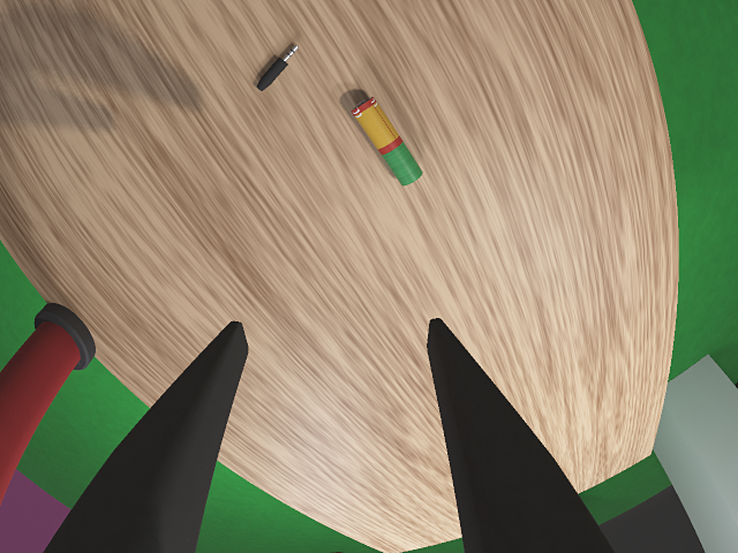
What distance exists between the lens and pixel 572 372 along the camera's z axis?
381 millimetres

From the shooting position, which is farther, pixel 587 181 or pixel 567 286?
pixel 567 286

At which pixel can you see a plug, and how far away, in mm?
(275, 70), 209 mm

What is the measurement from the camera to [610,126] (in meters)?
0.237

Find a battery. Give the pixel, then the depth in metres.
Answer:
(388, 141), 0.229 metres

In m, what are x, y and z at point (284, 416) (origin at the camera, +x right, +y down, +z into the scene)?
(-0.099, 0.164, 0.393)

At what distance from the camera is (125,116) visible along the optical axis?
220mm

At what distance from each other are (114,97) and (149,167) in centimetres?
6.8

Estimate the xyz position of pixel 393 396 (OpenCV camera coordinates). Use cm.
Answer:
(2.7, 13.2, 38.0)

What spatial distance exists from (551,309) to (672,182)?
18.7cm

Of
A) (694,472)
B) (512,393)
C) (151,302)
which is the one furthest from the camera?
(694,472)

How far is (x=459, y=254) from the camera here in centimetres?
29.4

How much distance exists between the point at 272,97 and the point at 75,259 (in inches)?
10.21

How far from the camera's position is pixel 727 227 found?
97.5 centimetres

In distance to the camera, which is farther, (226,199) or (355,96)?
(226,199)

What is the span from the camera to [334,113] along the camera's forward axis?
23.4cm

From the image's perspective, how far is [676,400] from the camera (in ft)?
4.370

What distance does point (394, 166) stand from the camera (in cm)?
24.0

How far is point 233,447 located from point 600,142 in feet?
1.791
